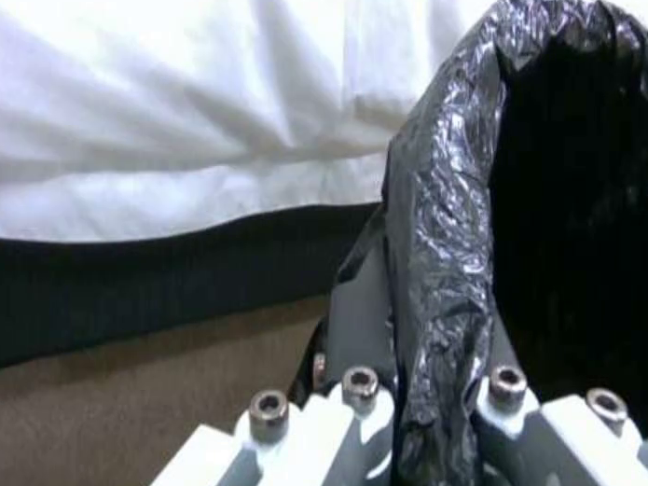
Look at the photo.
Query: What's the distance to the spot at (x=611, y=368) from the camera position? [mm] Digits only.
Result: 226
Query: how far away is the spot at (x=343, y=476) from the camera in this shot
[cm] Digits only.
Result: 7.8
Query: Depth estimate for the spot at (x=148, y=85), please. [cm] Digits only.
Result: 20.2
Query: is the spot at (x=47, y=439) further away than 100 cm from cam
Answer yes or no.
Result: no
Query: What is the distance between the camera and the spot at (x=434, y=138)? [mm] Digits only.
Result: 106
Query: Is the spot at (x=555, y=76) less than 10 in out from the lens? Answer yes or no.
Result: yes
